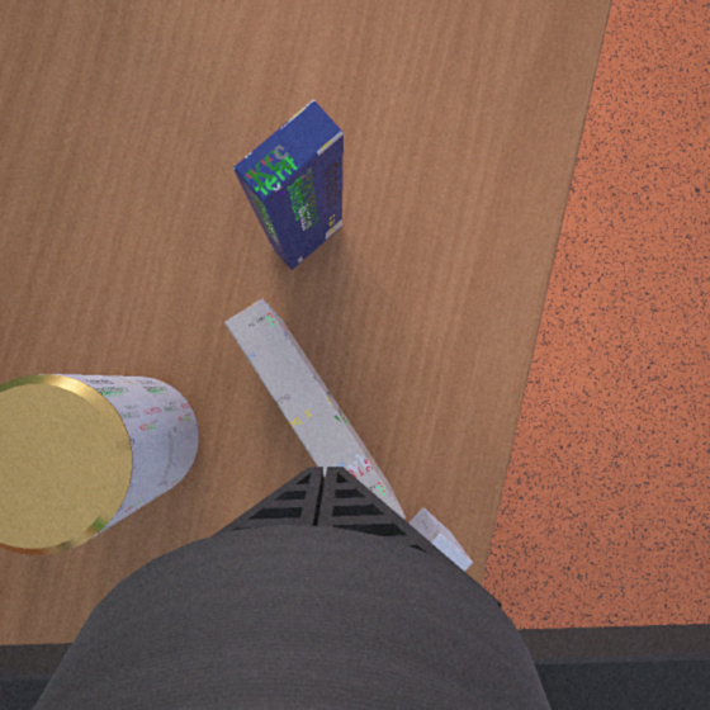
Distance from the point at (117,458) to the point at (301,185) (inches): 5
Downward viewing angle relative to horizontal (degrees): 86
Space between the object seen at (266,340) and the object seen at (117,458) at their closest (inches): 2
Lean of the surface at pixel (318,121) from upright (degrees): 90
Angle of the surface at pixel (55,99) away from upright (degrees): 90
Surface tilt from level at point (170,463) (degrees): 90
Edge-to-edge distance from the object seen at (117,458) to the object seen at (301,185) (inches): 4
